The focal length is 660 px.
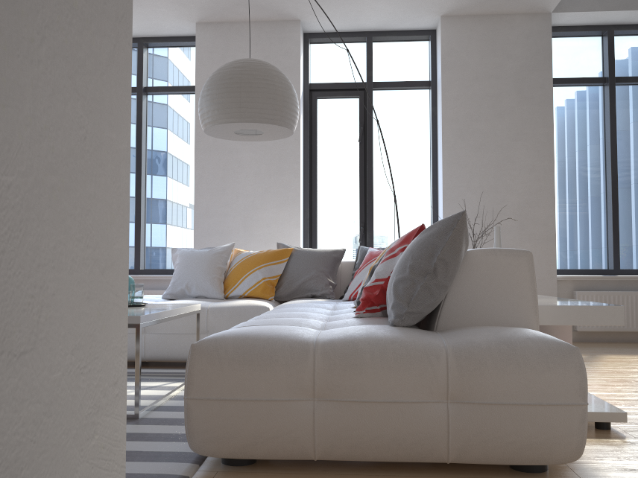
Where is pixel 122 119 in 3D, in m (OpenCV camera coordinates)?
(-0.11, -0.06, 0.35)

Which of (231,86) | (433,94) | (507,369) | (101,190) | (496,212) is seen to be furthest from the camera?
(433,94)

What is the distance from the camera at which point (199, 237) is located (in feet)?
20.2

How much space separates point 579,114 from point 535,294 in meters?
4.51

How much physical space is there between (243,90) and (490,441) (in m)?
2.37

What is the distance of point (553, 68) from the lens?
6501mm

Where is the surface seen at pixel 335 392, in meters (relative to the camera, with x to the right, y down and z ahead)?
(0.05, 0.48, 2.06)

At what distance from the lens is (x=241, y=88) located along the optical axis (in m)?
3.65

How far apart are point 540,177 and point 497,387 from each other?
436 centimetres

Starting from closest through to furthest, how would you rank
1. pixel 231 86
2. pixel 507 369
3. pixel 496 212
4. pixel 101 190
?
1. pixel 101 190
2. pixel 507 369
3. pixel 231 86
4. pixel 496 212

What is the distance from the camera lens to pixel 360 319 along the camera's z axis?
272 cm

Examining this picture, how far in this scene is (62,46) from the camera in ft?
0.92

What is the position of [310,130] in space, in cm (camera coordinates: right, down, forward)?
(-9, -108, 659)

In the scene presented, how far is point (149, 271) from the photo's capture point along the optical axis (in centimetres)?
651

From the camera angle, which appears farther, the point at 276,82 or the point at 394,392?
the point at 276,82

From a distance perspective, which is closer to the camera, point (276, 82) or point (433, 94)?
point (276, 82)

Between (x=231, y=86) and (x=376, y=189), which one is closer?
(x=231, y=86)

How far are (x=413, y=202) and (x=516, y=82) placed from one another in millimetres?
1454

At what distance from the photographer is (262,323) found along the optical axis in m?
2.64

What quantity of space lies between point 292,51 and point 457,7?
5.05ft

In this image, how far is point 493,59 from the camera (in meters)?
6.08

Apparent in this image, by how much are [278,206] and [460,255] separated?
3.82 m

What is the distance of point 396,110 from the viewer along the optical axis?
6571 millimetres
